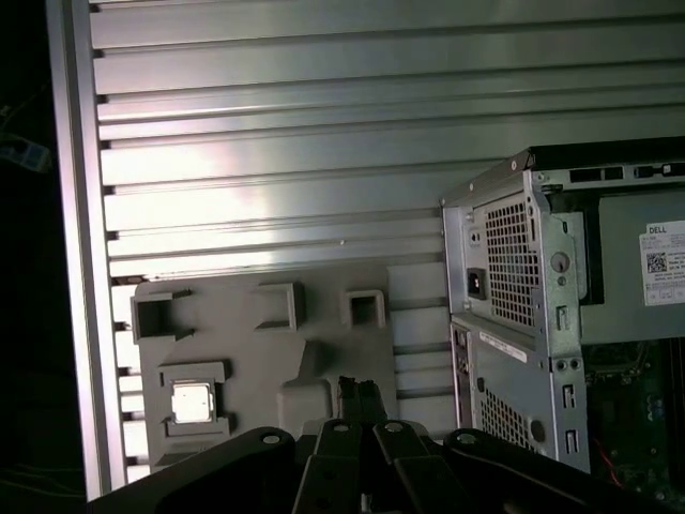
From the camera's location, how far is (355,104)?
0.370 metres

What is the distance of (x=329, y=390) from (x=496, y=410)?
4.86 inches

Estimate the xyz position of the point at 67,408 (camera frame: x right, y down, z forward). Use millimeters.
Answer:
(-778, 409, 1199)

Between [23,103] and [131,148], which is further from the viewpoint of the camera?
[23,103]

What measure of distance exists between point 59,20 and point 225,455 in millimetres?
433

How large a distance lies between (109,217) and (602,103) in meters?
0.446

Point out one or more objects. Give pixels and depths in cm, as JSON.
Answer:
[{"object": "cpu", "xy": [194, 402], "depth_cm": 35.2}, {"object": "grey moulded holder", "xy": [322, 322], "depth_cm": 36.8}]

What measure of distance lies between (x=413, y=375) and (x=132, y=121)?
0.333 metres

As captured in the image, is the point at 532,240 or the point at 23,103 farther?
the point at 23,103

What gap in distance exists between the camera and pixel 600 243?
8.10 inches

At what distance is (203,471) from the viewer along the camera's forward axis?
0.294ft

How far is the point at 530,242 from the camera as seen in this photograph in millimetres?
212

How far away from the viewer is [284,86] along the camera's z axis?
37.0 cm

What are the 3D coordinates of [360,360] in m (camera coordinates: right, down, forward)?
(0.017, 0.083, 0.369)

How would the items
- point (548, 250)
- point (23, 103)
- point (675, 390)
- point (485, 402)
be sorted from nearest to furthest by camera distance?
point (548, 250) < point (485, 402) < point (675, 390) < point (23, 103)

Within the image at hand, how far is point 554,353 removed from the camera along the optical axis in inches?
7.96

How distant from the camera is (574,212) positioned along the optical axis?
20.4 cm

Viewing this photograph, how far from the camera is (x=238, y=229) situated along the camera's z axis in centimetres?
37.1
